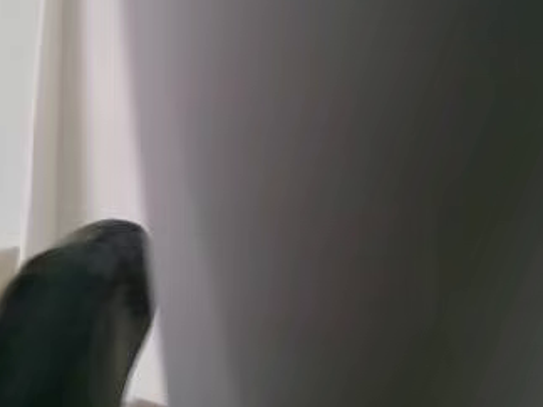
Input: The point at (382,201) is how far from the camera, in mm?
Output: Roughly 51 millimeters.
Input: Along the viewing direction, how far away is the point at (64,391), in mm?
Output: The depth is 64 millimeters.
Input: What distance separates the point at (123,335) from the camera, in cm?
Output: Depth: 7.5 centimeters.
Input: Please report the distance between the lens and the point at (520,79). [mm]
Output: Close to 46 millimeters.
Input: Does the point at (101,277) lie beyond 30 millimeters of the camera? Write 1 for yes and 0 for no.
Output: 1
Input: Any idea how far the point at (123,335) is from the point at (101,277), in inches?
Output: It comes to 0.3 inches.
